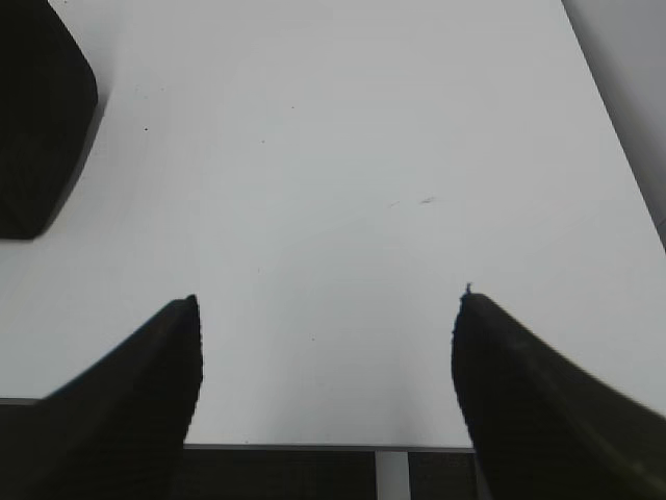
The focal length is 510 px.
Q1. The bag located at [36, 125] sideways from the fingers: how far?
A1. 19.7 cm left

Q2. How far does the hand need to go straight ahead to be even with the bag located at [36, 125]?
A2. Roughly 25.9 cm

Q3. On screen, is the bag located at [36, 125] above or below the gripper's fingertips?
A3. Above

